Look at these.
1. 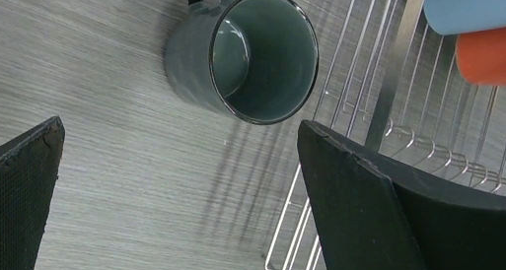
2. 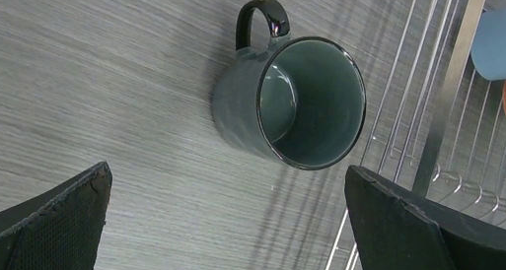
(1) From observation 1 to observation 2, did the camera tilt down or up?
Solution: Up
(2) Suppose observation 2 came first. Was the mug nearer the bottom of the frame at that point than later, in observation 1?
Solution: Yes
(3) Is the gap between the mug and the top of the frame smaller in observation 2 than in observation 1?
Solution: No
